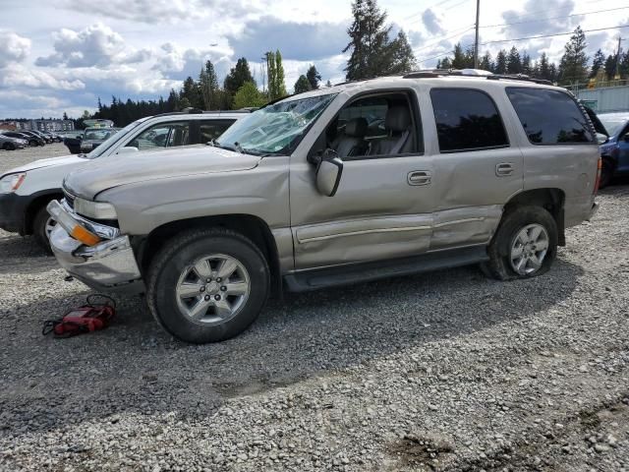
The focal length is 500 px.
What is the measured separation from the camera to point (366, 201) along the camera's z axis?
414 centimetres

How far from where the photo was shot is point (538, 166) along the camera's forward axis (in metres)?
4.93

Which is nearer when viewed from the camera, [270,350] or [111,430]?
[111,430]

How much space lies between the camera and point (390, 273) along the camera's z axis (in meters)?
4.38

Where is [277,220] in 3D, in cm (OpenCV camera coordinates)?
(-28, -12, 389)

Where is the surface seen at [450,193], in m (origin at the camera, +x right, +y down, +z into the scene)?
(1.22, -0.38, 4.51)

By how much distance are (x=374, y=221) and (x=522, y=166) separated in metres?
1.71

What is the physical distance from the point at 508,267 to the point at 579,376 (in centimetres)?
193

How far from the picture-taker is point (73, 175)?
4.03 meters

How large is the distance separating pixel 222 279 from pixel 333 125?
5.28ft

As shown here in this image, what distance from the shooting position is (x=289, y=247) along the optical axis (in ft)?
13.0

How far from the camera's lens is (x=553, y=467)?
250 cm

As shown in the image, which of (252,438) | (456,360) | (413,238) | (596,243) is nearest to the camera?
(252,438)

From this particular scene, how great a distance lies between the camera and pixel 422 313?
14.4 ft

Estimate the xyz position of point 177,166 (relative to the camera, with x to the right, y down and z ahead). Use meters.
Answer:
(-1.02, -0.52, 3.75)

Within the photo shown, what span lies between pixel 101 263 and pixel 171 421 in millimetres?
1281

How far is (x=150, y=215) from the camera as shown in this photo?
350cm

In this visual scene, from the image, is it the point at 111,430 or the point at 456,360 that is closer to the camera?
the point at 111,430

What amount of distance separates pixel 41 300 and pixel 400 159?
370 cm

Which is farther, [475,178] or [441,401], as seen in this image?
[475,178]

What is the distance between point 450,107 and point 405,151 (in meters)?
0.65

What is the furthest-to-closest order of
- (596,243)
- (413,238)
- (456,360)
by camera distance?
(596,243) > (413,238) > (456,360)

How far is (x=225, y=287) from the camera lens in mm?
3809
